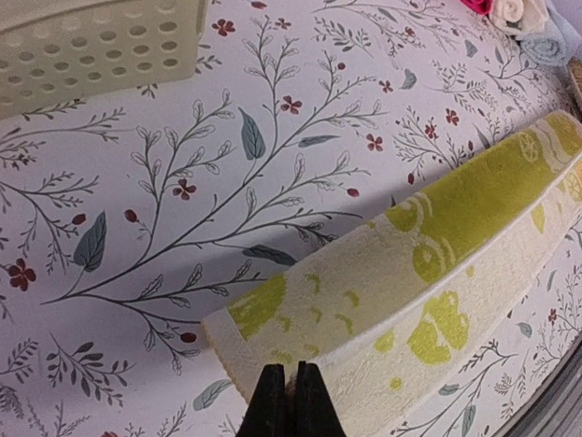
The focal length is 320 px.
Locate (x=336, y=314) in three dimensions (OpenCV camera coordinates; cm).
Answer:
(2.1, 4.5, 14.4)

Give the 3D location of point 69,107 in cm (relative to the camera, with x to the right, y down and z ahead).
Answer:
(-13.7, -6.8, 15.6)

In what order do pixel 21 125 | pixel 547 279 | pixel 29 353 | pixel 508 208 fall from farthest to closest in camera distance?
pixel 547 279 > pixel 508 208 > pixel 21 125 > pixel 29 353

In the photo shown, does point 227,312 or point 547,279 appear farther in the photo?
point 547,279

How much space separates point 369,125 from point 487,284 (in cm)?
14.2

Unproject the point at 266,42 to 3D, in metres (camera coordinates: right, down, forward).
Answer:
(-0.017, -0.125, 0.203)

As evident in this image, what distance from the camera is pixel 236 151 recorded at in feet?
0.593

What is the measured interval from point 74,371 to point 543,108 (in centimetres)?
52.7

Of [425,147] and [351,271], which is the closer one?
[351,271]

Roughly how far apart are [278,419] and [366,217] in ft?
0.488

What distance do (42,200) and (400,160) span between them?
0.231m

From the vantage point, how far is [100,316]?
0.142 metres

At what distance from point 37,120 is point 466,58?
379 millimetres

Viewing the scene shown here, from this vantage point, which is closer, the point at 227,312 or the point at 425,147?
the point at 227,312

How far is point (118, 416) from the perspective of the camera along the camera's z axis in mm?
132

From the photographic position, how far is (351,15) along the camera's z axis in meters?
0.233

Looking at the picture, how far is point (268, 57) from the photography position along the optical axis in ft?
0.658

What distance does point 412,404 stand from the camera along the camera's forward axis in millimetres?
174

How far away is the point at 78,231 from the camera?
147 mm

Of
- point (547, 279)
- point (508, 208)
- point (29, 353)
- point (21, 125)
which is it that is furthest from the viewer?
point (547, 279)

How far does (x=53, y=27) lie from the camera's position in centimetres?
9.4

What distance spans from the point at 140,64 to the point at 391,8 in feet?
0.790

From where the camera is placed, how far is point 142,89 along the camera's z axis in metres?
0.172
